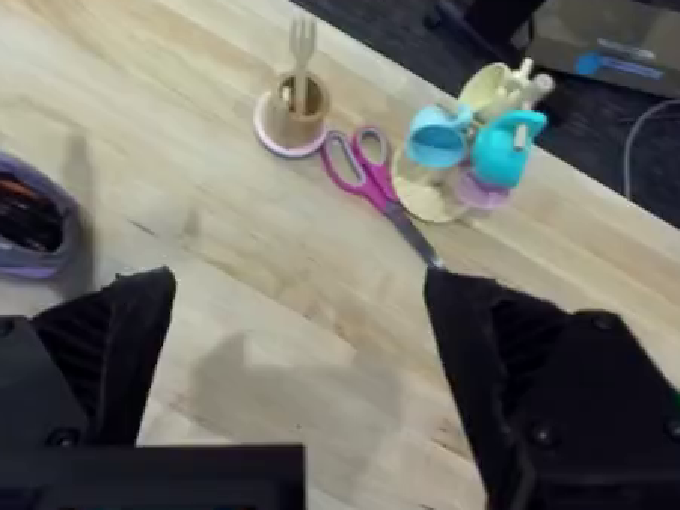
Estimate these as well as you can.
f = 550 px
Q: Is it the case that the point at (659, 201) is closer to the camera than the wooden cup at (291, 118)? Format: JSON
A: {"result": false}
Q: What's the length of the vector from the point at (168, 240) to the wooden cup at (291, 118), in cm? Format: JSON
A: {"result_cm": 17.1}
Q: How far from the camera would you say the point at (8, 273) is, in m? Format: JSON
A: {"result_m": 0.489}
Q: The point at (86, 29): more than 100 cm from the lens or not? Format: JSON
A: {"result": false}
